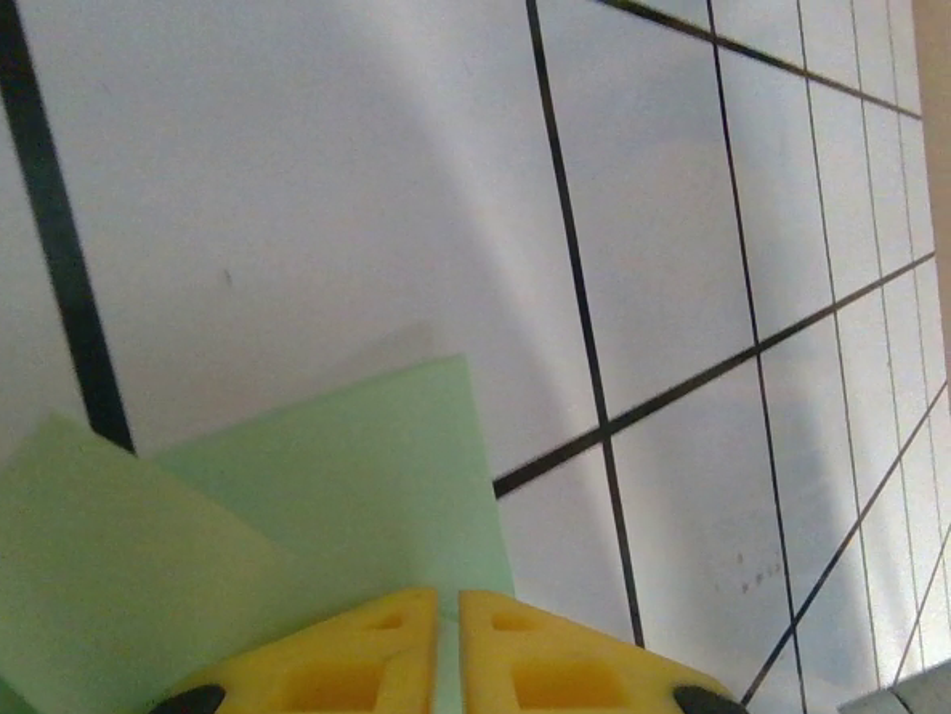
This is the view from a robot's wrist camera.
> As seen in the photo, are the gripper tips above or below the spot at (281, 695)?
above
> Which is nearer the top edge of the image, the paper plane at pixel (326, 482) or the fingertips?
the paper plane at pixel (326, 482)
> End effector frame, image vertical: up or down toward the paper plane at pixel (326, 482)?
up
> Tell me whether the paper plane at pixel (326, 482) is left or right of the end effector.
left
